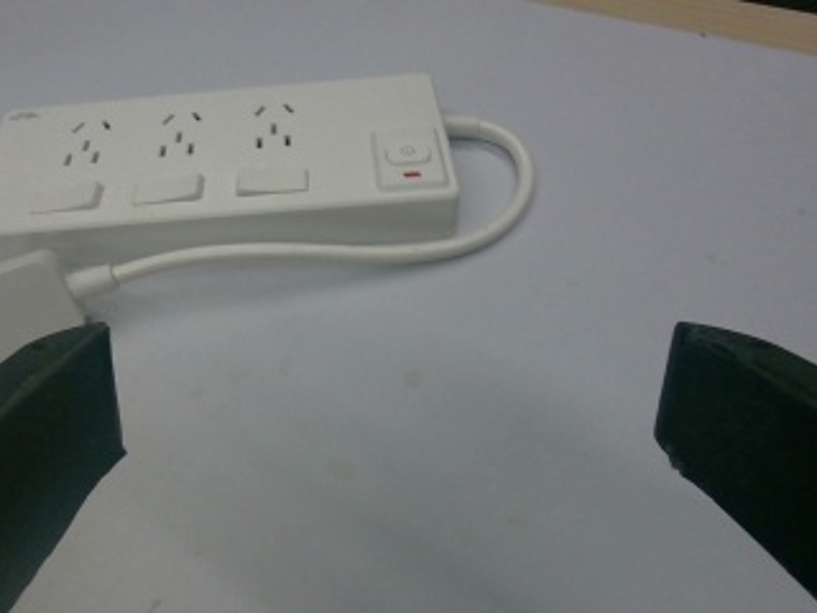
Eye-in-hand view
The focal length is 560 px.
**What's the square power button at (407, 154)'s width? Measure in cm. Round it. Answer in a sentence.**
To fit around the square power button at (407, 154), the fingers should spread 3 cm.

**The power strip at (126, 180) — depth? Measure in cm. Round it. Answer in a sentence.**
The depth of the power strip at (126, 180) is 24 cm.

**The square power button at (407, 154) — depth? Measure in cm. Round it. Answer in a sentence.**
Along the camera's viewing axis, the square power button at (407, 154) is 23 cm out.

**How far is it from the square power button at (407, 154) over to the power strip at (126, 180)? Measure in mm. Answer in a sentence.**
The Euclidean distance from the square power button at (407, 154) to the power strip at (126, 180) measures 122 mm.

